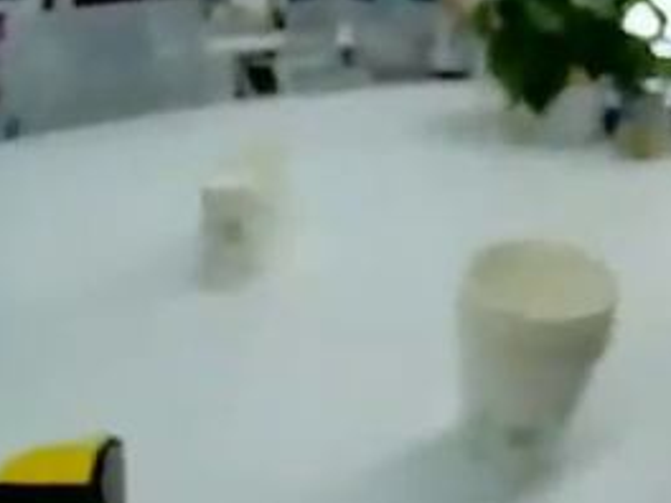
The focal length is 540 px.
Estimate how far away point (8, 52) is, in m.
0.835
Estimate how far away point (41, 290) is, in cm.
38.3
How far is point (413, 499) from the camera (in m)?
0.234
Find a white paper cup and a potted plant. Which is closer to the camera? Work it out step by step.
White paper cup: pixel (540, 298), depth ≈ 22.9 cm
Potted plant: pixel (560, 49), depth ≈ 79.3 cm
Comparison: 22.9 < 79.3
Closer to the camera: white paper cup
